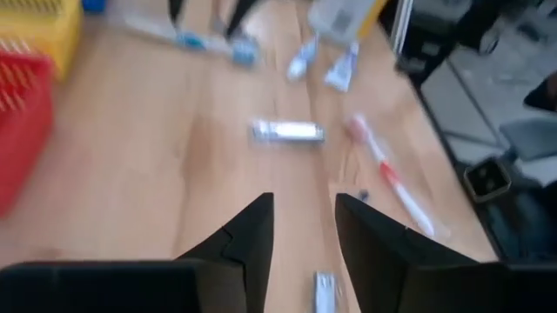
Is the distance from the camera to pixel (497,164) smaller than the distance from the camera to pixel (303,47)? (Y/N) Y
Range to pixel (240,109)? Answer in inches. Around 12.3 in
distance camera pixel (105,62)
Answer in inches. Around 11.4 in
please estimate depth for pixel (189,90)
Answer in inches. Around 11.9 in
how far away is pixel (346,212) from the camera in this shot
Answer in inches. Around 3.6 in
What's the distance from my viewpoint to pixel (254,59)? Answer in inches. Around 14.2 in
